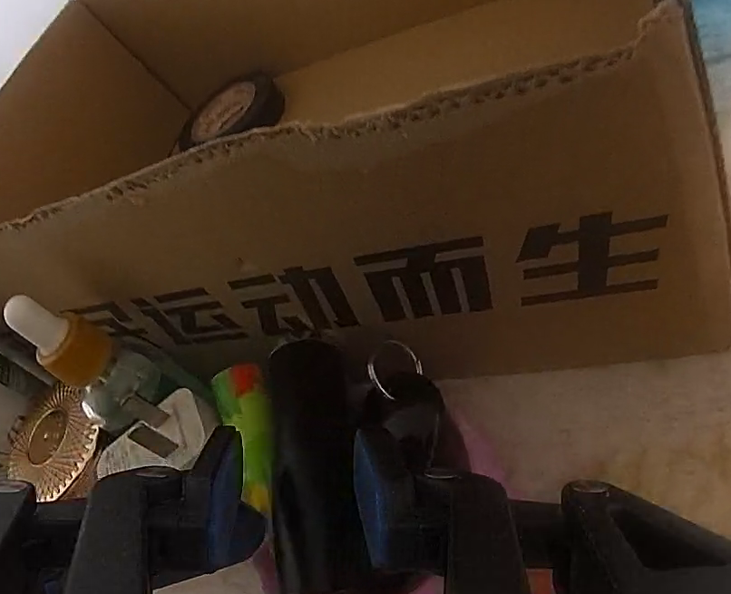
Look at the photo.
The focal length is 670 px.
[INFO] depth at the point at x=199, y=168: 13.8 cm.
[INFO] depth at the point at x=279, y=334: 20.1 cm.
[INFO] depth at the point at x=58, y=363: 18.7 cm.
[INFO] depth at the point at x=85, y=591: 6.2 cm.
[INFO] depth at the point at x=16, y=292: 21.3 cm.
[INFO] depth at the point at x=3, y=294: 21.8 cm.
[INFO] estimated depth of the point at x=110, y=418: 20.2 cm.
